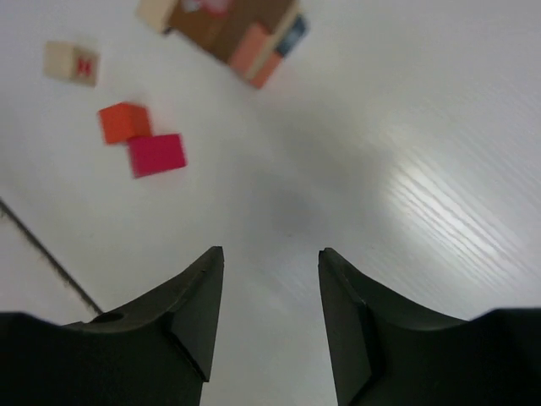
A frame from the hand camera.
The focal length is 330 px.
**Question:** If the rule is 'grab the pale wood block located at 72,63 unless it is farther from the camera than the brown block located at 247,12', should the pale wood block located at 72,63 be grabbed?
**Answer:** no

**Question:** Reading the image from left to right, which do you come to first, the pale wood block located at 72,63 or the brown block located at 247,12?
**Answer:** the pale wood block

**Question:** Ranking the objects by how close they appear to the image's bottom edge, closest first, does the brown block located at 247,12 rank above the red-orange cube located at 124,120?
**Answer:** no

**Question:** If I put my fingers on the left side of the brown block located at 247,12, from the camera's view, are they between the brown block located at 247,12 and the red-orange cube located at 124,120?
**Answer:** yes

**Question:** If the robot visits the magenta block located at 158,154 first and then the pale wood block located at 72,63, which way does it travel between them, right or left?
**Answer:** left

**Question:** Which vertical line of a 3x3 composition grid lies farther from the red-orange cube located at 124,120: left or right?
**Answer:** right

